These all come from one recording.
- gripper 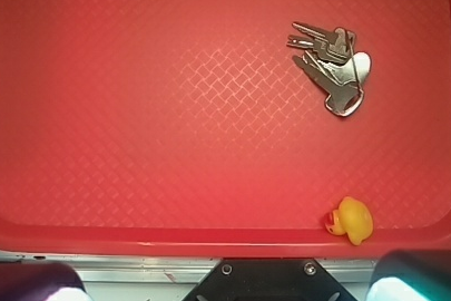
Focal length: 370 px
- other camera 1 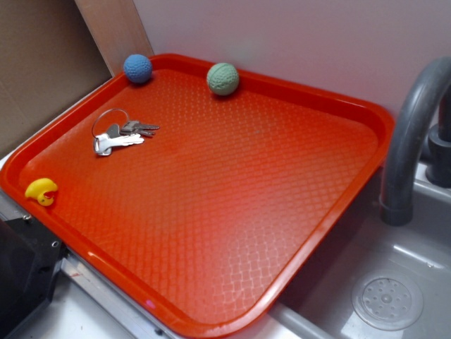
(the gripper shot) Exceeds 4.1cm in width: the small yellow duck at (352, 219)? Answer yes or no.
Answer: No
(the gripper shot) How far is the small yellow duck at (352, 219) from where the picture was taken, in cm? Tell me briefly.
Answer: Its depth is about 24.8cm.
